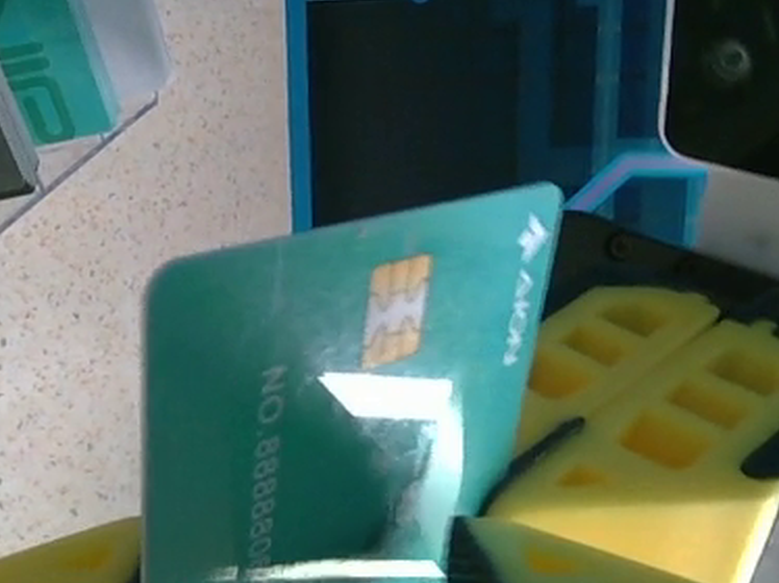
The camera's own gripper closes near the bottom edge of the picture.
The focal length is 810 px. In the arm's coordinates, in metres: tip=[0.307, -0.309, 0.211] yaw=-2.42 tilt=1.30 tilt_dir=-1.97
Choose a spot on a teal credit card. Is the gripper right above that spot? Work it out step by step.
Teal credit card: at (348, 386)
Spot straight below the gripper: (315, 556)
Offset right in the picture: about -0.011 m (measured parallel to the ground, though from here the point appears right of the landing spot)
Offset up in the picture: about 0.022 m
Picture right, in the arm's axes = (cos(yaw), sin(yaw)) = (cos(-2.42), sin(-2.42)) = (-0.751, -0.661)
Picture up, in the arm's axes = (-sin(yaw), cos(yaw)) = (0.661, -0.751)
Move = offset right * picture right + offset up * picture up = -0.011 * (-0.751, -0.661) + 0.022 * (0.661, -0.751) = (0.023, -0.009) m
Goal = tip + move = (0.307, -0.309) + (0.023, -0.009) = (0.330, -0.318) m
Length of the move = sqrt(0.023^2 + (-0.009)^2) = 0.025 m
Lined up (within 0.02 m)? 0.025 >= 0.02, so no
